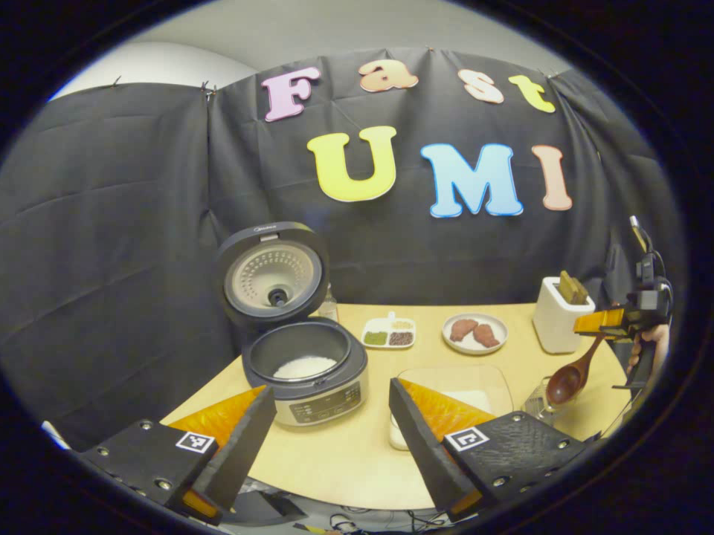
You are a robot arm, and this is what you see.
Figure out whether the point at (483, 245) or the point at (341, 332) is nearer the camera.
Answer:
point at (341, 332)
Would you say the point at (517, 363) or the point at (261, 172) is farther from the camera?
Answer:
point at (261, 172)
For the point at (521, 227) and the point at (199, 222), whose distance to the camera is larger?
Answer:
point at (199, 222)
Are the camera and the point at (309, 130) separated by more than 130 cm? Answer yes or no.
Answer:
no
How far is the point at (261, 172) to the point at (199, 222)? Report lengths in cm. Leave out the unit.
Answer:
39.5
